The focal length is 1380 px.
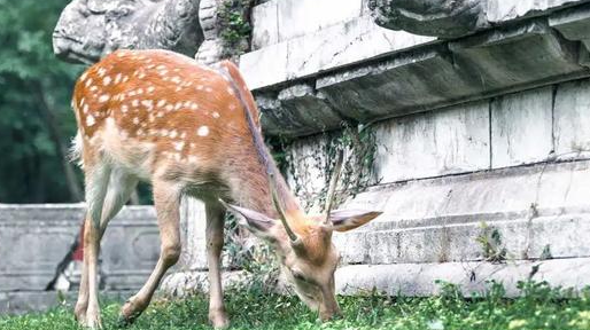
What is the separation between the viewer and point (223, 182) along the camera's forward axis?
8.62m

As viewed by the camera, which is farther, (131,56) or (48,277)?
(48,277)

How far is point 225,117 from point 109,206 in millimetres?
1450

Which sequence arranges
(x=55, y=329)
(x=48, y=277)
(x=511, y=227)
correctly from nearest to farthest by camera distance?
(x=511, y=227) < (x=55, y=329) < (x=48, y=277)

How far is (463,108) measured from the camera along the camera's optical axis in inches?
333

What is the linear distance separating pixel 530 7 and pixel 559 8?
190 mm

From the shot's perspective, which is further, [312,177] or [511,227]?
[312,177]

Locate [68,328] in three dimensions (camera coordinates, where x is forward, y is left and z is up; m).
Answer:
(9.13, 1.50, -1.09)

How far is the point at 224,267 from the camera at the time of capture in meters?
10.8

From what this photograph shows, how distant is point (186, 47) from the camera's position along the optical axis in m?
11.1

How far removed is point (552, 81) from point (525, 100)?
1.03 feet

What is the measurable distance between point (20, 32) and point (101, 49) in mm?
13838

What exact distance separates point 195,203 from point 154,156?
2.50 m

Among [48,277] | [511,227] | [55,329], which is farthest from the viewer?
[48,277]

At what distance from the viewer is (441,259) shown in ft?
26.5

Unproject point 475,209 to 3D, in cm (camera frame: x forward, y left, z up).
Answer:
(796, -104, -25)

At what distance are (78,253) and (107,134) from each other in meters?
8.27

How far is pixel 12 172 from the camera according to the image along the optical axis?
2844cm

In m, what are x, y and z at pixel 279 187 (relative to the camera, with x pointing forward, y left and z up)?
(8.27, 0.09, -0.13)

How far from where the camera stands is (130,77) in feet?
30.8

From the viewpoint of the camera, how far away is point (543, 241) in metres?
7.27

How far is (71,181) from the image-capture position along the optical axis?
26608mm
